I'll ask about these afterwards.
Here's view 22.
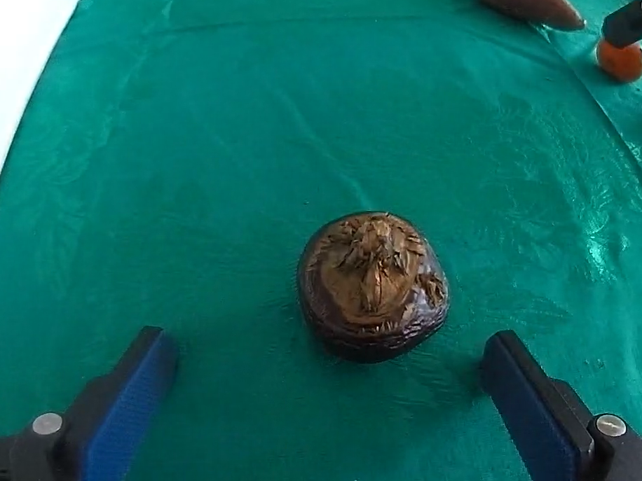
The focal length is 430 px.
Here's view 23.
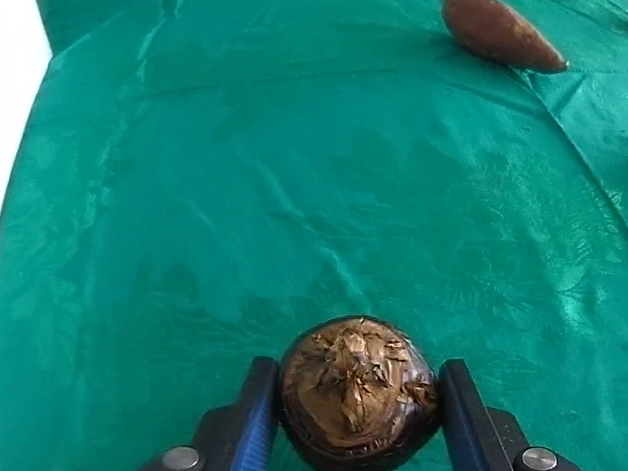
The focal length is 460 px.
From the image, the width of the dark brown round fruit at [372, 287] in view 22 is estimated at 38 mm.
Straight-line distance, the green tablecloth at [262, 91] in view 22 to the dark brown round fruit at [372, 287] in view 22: 121 mm.
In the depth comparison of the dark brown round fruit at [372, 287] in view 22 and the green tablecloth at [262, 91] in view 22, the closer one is the dark brown round fruit.
